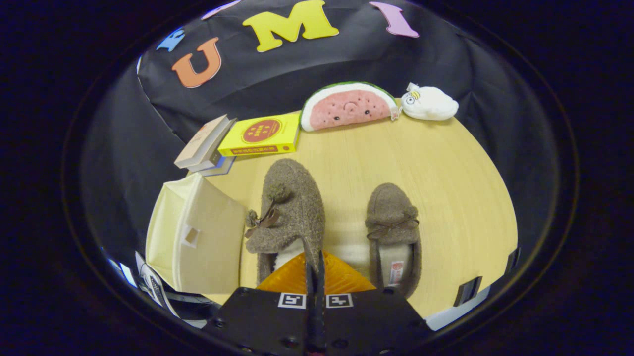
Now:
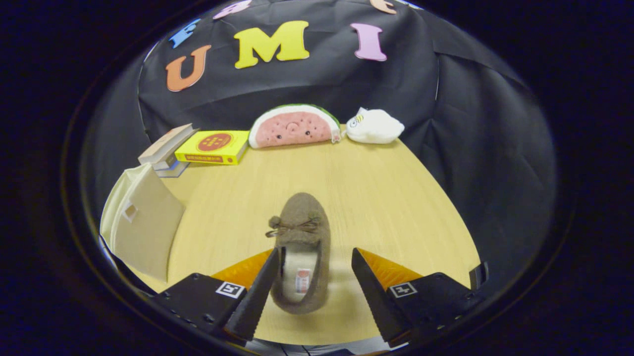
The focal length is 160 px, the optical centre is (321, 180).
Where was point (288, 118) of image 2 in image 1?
[343, 98]
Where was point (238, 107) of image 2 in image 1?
[273, 89]
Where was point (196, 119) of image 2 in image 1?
[230, 109]
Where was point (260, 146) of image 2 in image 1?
[316, 129]
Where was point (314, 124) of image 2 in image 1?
[372, 102]
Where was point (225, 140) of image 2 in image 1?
[273, 127]
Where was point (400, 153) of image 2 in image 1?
[457, 130]
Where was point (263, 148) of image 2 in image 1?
[318, 130]
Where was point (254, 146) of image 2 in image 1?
[309, 129]
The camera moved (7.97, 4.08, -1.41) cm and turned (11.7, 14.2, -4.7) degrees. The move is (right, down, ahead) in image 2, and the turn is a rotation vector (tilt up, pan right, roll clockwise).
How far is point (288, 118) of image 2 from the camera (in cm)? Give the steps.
In image 1: (343, 98)
Lens distortion: too large to triangulate
Estimated depth ≈ 45.1 cm
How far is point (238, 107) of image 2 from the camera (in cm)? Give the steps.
In image 1: (273, 89)
Lens distortion: too large to triangulate
Estimated depth ≈ 64.1 cm
